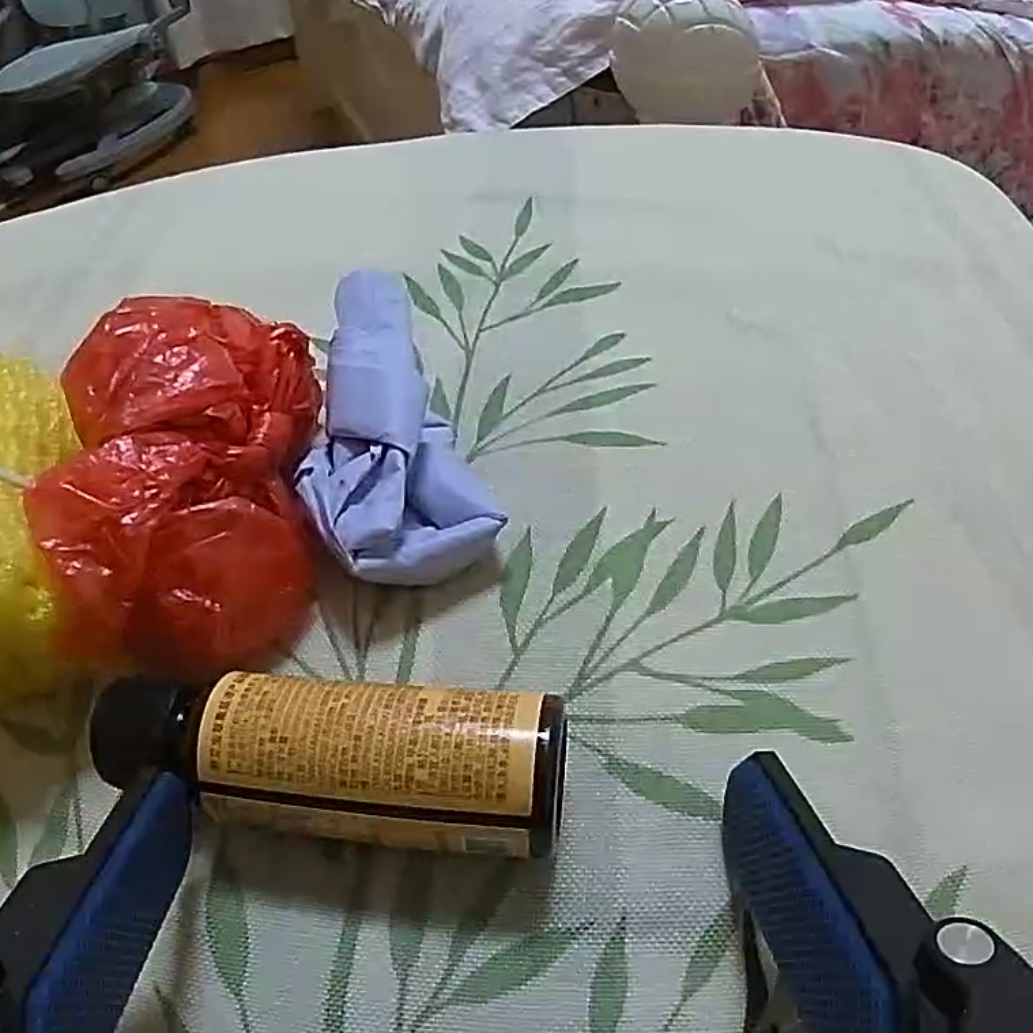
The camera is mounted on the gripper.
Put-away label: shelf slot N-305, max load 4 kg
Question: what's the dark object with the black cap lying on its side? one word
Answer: Bottle

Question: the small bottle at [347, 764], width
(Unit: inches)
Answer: 0.8

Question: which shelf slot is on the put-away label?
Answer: Slot N-305

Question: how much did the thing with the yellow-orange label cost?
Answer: Can't tell its price from the photo.

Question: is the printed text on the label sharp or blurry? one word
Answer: Blurry

